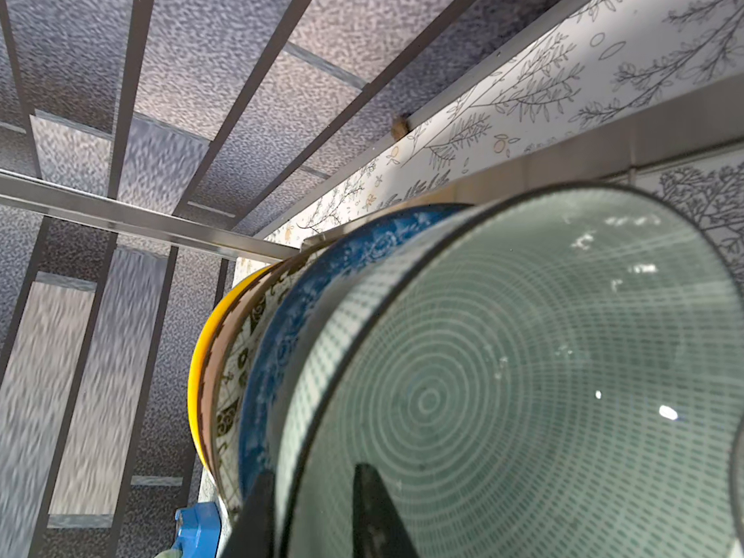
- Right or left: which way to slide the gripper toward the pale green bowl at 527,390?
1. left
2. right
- 2
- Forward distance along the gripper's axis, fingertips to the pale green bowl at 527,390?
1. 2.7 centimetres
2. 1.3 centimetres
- 1
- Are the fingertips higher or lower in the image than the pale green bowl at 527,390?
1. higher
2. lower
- 2
